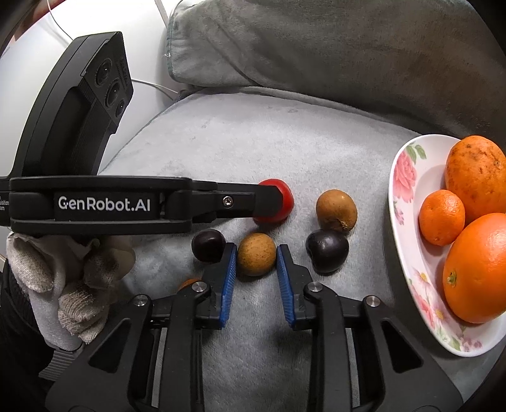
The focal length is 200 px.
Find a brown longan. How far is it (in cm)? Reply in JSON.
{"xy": [256, 253], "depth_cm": 11.0}
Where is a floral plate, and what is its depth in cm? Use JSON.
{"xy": [408, 177], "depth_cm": 10.6}
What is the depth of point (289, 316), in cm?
7.0
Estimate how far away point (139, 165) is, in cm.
24.6
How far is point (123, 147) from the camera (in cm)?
31.5
